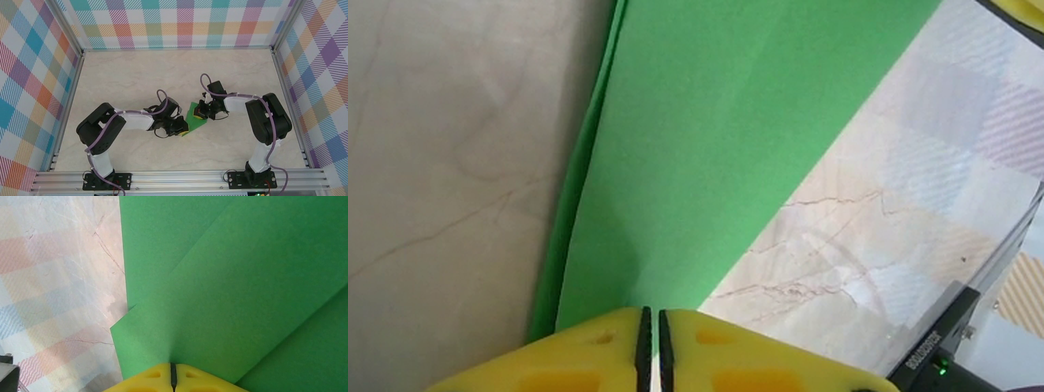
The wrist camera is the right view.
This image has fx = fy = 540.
(1) How much must you move, and which ways, to put your fingers on the paper at x=754, y=49?
Solution: Right by 17 millimeters / up by 46 millimeters / forward by 18 millimeters.
